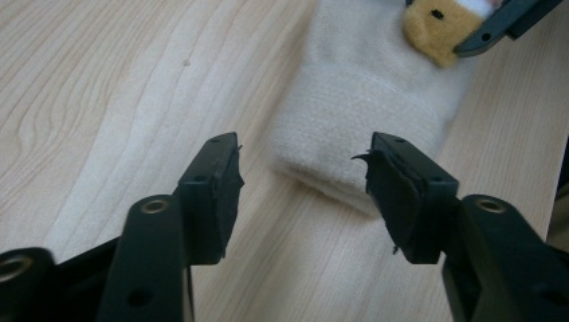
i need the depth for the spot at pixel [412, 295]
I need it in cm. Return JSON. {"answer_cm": 15.1}
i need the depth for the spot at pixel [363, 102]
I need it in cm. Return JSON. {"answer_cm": 13.7}
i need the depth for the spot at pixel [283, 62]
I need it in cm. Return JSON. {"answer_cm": 18.1}
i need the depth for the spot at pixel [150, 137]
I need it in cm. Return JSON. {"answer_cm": 15.8}
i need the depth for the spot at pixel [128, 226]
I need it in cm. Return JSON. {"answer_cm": 6.7}
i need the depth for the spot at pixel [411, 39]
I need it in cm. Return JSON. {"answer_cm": 13.6}
